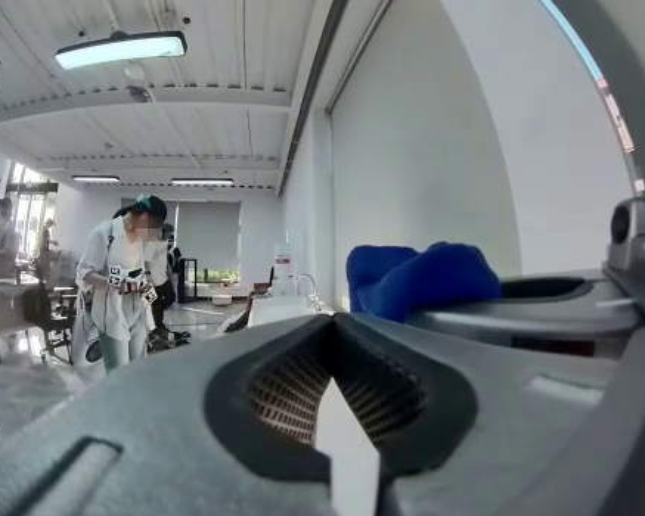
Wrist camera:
[request] What's the range from the camera to the point at 357,358? Roughly is fine.
[reply] About 0.1 meters
[request] Depth estimate for the cloth at 430,273, please. Roughly is fine.
[reply] About 0.1 meters
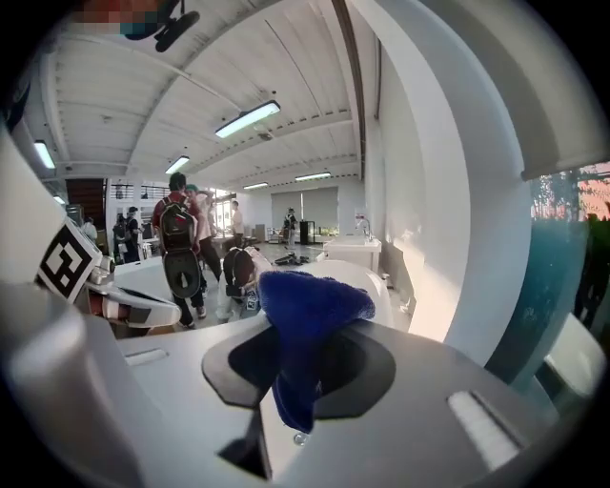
[request] What's the range from the camera to the bathtub at 373,279? Roughly is fine.
[reply] About 0.9 meters
[request] Depth estimate for the point at 303,124, please. Roughly is fine.
[reply] About 2.1 meters
